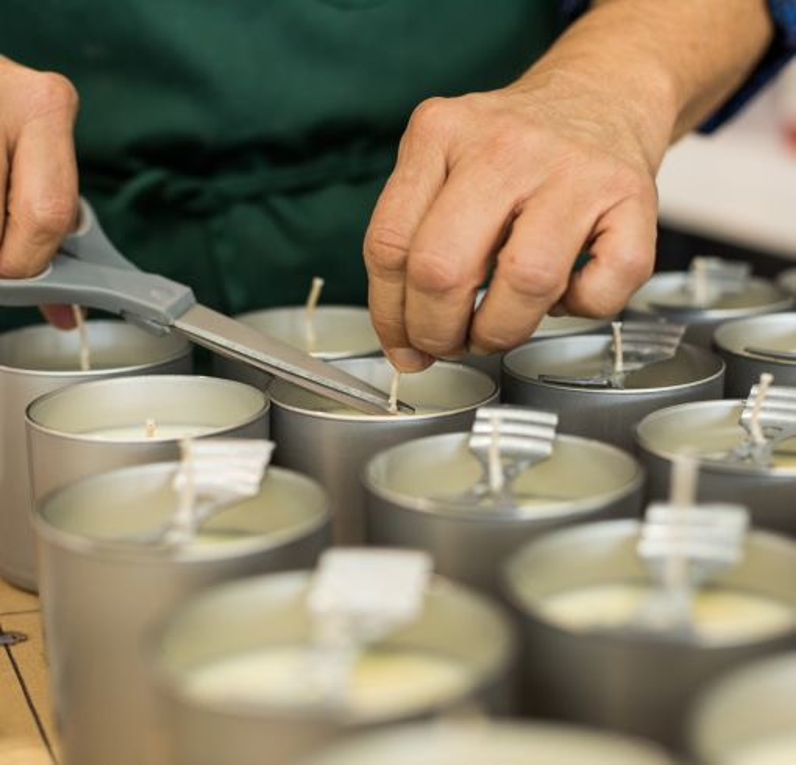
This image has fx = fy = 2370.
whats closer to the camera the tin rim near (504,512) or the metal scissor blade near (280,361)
the tin rim

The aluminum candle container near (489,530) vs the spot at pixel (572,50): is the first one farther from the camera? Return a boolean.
false

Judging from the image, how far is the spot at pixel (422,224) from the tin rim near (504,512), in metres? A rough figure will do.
0.16 m

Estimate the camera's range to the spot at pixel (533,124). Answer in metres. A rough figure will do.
0.78 m

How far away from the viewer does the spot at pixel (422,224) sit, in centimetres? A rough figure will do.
75 cm

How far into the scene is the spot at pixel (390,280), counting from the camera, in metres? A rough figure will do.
0.77 m

